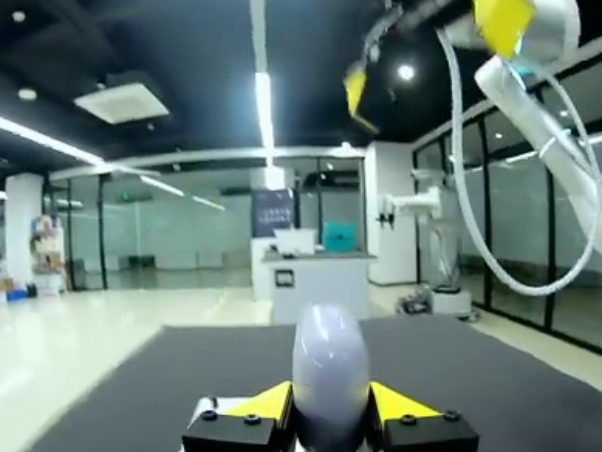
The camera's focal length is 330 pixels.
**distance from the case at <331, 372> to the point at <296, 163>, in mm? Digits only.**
4844

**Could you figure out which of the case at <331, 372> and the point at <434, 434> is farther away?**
case at <331, 372>

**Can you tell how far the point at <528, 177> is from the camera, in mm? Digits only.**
2488

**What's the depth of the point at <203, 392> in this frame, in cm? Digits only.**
39.8

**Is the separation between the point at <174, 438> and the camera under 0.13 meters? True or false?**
False

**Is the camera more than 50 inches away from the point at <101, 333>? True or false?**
True

